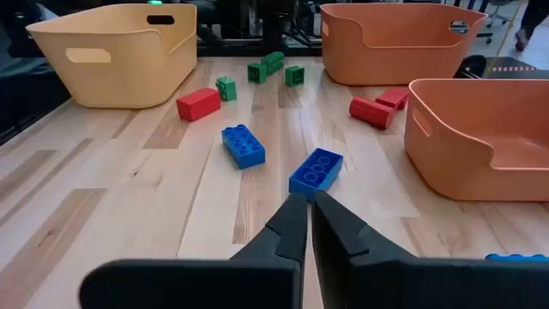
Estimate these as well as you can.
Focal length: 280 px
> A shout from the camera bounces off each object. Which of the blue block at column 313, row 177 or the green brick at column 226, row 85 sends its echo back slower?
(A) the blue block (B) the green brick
(B) the green brick
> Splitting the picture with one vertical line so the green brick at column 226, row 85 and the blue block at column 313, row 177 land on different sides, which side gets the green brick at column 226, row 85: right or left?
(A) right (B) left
(B) left
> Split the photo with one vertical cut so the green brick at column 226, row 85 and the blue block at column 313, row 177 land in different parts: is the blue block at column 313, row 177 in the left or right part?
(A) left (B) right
(B) right
